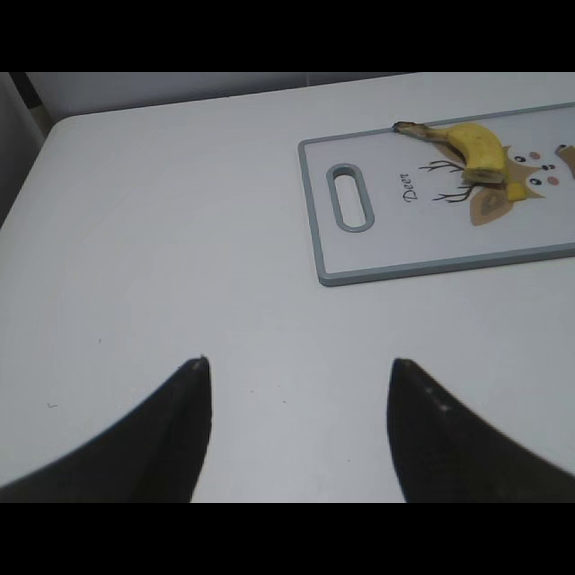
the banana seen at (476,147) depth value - 49 cm
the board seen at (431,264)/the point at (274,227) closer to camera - The board seen at (431,264)
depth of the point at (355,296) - 41 cm
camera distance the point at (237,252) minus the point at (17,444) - 11 cm
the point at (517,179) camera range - 48 cm
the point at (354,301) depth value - 41 cm
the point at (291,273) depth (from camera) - 44 cm
